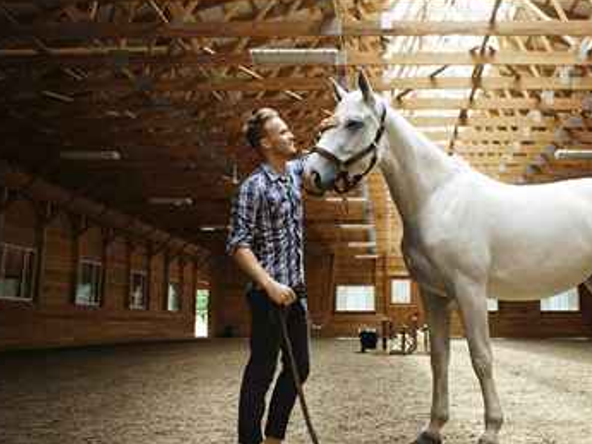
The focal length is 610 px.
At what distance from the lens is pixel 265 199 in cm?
309

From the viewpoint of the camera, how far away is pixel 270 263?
122 inches

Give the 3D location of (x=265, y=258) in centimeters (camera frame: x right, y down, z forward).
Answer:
(-15, 18, 310)

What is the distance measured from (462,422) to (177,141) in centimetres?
1094

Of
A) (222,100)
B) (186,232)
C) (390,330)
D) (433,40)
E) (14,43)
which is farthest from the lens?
(186,232)

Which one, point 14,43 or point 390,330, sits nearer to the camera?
point 14,43

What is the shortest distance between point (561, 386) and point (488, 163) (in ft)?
36.9

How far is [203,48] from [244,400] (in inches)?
331

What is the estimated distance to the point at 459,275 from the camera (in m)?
3.40

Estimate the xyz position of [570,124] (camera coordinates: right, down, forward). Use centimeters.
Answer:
(593, -211, 1236)

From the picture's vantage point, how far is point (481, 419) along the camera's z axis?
182 inches

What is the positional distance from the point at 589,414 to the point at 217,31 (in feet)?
21.4

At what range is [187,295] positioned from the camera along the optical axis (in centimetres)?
3011

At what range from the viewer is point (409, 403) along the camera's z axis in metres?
5.87

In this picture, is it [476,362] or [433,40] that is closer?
[476,362]

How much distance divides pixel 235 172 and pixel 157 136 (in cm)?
241

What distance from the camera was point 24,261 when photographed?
17.3 m

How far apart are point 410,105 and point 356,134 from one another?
8.92m

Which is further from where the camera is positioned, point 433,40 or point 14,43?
point 433,40

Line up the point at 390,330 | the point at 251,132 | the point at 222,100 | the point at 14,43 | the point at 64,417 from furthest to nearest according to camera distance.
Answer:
the point at 390,330, the point at 222,100, the point at 14,43, the point at 64,417, the point at 251,132

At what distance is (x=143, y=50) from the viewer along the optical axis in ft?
38.9

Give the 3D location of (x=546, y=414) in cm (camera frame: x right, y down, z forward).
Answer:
(209, 161, 492)

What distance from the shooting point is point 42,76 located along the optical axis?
36.7 ft
